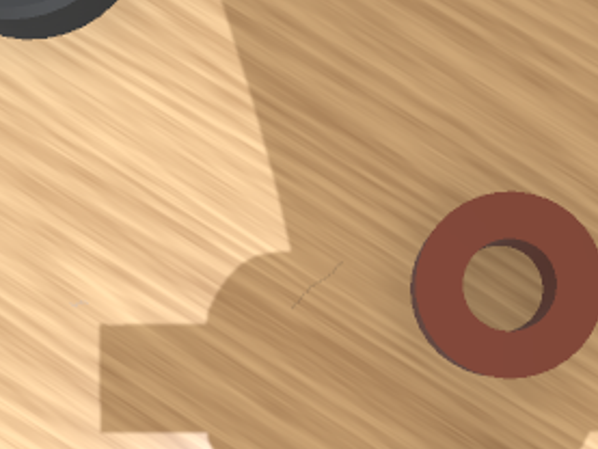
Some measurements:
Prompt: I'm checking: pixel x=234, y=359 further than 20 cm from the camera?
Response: yes

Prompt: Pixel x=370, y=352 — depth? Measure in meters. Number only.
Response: 0.294

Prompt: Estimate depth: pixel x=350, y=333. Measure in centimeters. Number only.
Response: 29.6

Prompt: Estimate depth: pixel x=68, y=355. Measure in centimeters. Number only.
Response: 29.9

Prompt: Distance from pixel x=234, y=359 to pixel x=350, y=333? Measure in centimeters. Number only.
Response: 4.4

